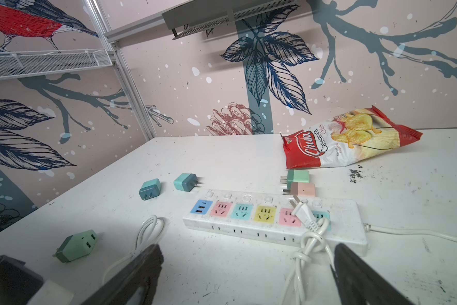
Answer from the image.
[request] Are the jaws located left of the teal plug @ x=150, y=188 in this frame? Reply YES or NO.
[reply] NO
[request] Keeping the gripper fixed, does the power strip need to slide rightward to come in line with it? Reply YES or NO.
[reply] NO
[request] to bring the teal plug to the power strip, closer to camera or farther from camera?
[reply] closer
